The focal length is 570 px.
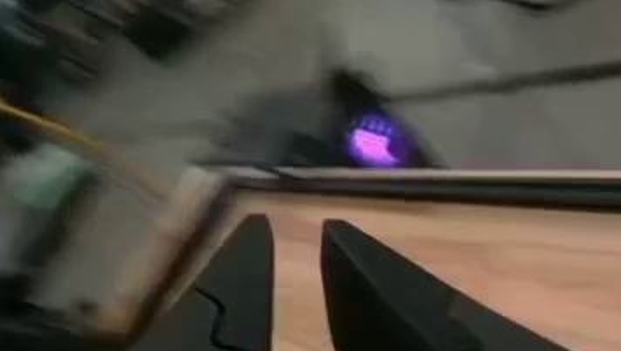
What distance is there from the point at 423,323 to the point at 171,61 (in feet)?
15.416

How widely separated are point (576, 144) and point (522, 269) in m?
1.311

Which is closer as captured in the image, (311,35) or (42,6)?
(311,35)

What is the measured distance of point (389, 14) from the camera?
273.7 centimetres

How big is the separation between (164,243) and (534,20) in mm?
1683

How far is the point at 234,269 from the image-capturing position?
0.081 metres

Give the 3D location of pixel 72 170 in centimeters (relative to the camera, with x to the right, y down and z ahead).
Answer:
(-45.2, -0.9, 102.3)

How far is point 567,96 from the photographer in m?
1.784

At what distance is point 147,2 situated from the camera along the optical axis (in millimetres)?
4260

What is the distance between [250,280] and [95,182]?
1.059 meters

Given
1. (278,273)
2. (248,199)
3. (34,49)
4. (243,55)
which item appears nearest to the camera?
(278,273)

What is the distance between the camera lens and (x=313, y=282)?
2.049ft

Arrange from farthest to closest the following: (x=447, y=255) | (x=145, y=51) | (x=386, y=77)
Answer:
(x=145, y=51) > (x=386, y=77) > (x=447, y=255)

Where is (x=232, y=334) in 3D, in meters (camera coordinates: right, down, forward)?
(-0.009, 0.018, 0.063)

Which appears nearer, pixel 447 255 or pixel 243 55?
pixel 447 255

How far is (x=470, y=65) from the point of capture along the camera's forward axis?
6.950ft

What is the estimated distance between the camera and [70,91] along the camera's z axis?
4.175 meters

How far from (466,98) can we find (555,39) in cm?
33.0

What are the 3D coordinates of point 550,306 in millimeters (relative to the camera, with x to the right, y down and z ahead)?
(175, 96, 450)

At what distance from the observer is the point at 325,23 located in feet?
10.343

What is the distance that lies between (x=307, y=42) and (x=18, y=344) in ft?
9.148

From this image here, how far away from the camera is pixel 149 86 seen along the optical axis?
4.522 m

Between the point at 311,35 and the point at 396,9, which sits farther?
the point at 311,35
